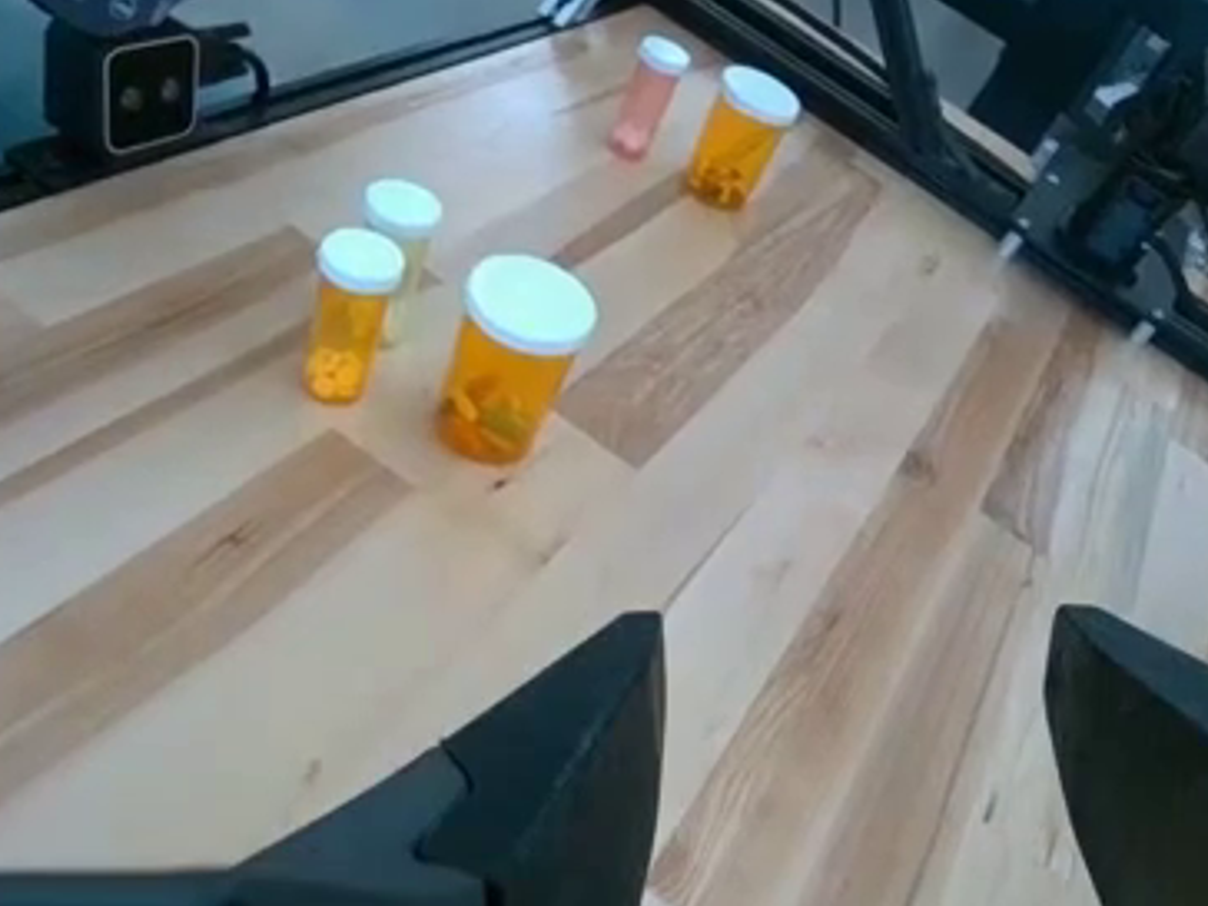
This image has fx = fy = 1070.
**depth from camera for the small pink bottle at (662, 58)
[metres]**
0.575 metres

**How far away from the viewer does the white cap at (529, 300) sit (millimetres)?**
366 millimetres

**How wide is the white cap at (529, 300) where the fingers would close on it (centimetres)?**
4.4 centimetres

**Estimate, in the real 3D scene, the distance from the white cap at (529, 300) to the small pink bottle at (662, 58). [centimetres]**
26.7 centimetres

